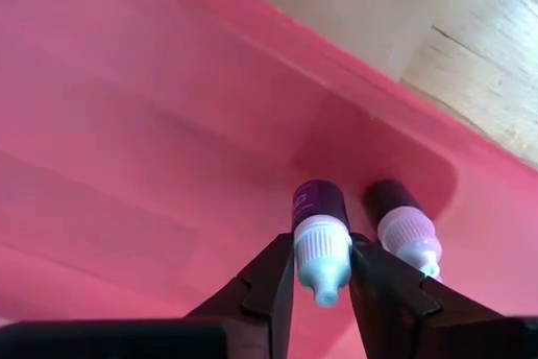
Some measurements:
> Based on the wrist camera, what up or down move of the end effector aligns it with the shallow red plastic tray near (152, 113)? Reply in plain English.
Offset is 3.8 centimeters up.
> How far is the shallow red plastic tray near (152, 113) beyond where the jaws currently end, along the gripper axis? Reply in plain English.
Roughly 3.0 centimeters ahead of the tips.
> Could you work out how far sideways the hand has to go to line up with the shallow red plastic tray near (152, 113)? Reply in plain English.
Approximately 6.1 centimeters left.
